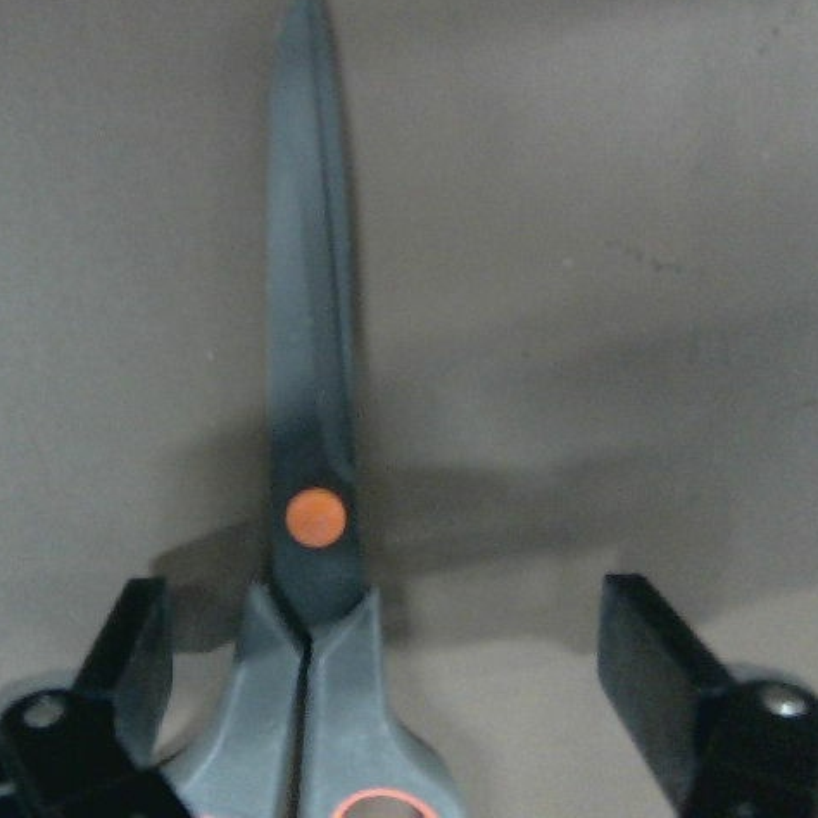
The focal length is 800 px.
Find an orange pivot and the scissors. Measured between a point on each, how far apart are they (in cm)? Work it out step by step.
Orange pivot: pixel (316, 516), depth ≈ 13.4 cm
Scissors: pixel (304, 739), depth ≈ 14.0 cm
Offset in the image plane ≈ 4.0 cm
Depth offset = 14.0 - 13.4 = 0.6 cm
Total distance = sqrt(offset in the image plane^2 + depth offset^2) = sqrt(4.0^2 + 0.6^2) = 4.0 cm
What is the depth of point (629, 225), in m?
0.13
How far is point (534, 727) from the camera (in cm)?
15.3
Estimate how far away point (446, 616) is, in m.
0.15
